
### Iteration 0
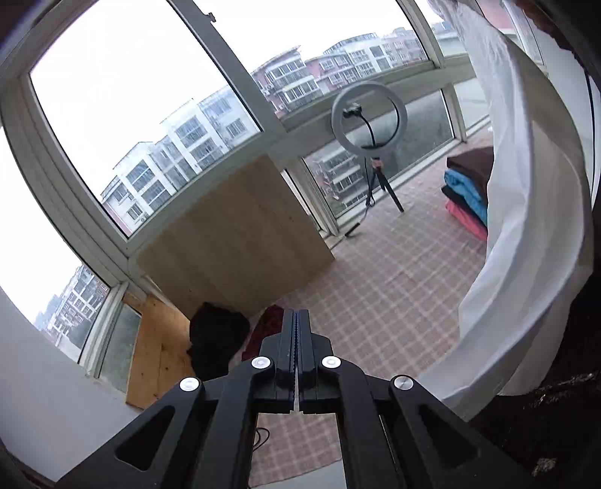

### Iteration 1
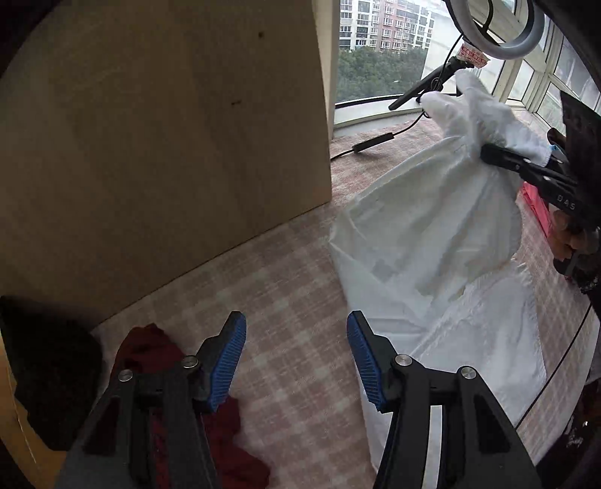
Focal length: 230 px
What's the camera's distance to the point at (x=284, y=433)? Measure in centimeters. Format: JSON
{"result_cm": 17.0}
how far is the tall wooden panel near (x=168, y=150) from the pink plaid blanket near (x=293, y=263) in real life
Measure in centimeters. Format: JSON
{"result_cm": 16.6}
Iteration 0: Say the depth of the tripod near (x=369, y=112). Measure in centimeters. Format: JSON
{"result_cm": 66.3}
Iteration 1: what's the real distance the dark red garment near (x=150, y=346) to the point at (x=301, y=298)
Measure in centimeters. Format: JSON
{"result_cm": 16.0}
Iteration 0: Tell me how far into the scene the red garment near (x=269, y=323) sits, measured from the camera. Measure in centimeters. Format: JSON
{"result_cm": 62.4}
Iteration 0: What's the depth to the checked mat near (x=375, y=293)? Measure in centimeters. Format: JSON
{"result_cm": 57.7}
